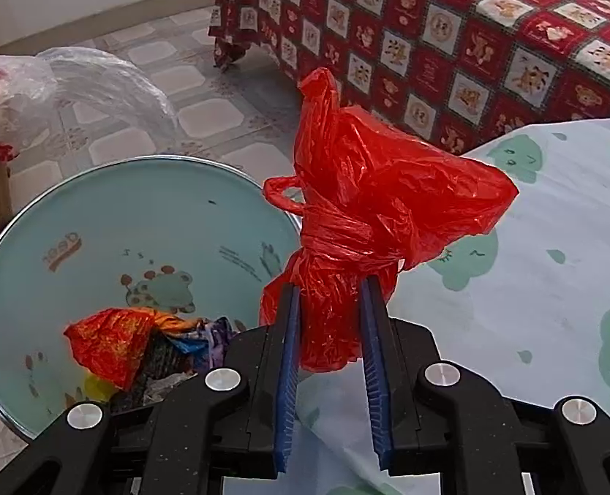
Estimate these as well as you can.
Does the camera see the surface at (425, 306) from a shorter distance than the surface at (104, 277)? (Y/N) Y.
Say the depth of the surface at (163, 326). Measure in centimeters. 36.8
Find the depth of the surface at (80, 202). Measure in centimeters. 31.1
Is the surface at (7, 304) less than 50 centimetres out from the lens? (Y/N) Y.
